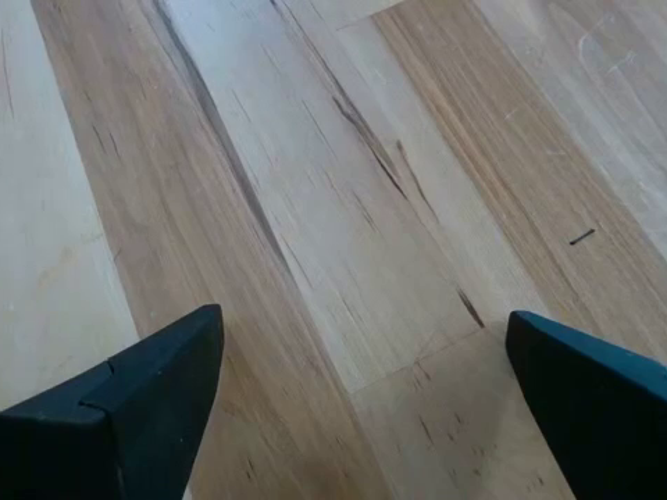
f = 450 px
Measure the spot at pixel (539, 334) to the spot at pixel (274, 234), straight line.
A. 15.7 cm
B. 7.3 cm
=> B. 7.3 cm
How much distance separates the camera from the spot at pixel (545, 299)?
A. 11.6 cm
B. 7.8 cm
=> A. 11.6 cm
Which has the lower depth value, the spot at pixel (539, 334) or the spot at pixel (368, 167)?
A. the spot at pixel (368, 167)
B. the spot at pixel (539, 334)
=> B. the spot at pixel (539, 334)
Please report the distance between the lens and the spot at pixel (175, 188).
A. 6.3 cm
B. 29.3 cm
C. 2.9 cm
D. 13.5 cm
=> D. 13.5 cm
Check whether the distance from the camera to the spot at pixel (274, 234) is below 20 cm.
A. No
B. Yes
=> B. Yes
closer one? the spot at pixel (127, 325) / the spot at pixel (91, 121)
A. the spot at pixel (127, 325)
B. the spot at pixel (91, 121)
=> A. the spot at pixel (127, 325)
